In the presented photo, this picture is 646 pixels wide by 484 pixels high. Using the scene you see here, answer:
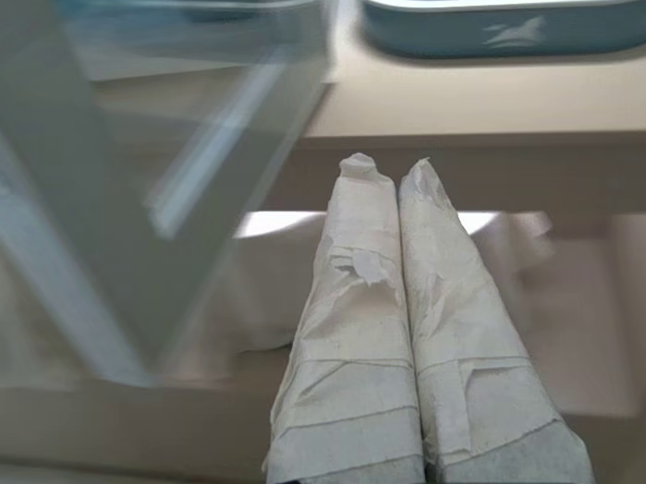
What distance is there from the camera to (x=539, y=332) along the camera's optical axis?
37.05 inches

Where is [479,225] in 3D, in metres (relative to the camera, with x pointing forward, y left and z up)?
(0.769, -0.202, 0.021)

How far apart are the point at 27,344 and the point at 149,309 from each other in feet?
2.553

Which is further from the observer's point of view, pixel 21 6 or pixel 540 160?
pixel 540 160

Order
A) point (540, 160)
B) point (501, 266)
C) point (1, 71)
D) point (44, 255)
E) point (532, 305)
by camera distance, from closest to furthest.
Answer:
point (1, 71) < point (44, 255) < point (540, 160) < point (501, 266) < point (532, 305)

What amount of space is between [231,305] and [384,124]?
1.526ft

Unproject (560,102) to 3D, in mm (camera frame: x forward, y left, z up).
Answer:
(533, -215, 126)

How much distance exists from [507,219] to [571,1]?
328mm

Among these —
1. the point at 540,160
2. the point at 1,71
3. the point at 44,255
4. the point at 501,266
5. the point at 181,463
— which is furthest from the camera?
the point at 181,463

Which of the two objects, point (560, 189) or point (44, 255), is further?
point (560, 189)

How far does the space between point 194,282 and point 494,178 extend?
0.310 meters

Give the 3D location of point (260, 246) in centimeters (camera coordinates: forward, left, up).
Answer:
(84.9, 8.8, -0.5)

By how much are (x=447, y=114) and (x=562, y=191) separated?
5.22 inches

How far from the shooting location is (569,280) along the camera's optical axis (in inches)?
39.60

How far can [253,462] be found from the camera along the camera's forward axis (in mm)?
1137

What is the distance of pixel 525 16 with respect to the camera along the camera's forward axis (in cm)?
56.8

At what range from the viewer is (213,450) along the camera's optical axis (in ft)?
3.714

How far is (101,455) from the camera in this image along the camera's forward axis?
4.053 feet

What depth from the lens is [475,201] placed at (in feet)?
1.915

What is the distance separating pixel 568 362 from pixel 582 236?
0.874ft

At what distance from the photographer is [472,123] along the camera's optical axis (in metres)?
0.533

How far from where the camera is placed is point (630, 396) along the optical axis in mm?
846

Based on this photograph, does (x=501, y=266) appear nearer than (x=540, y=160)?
No
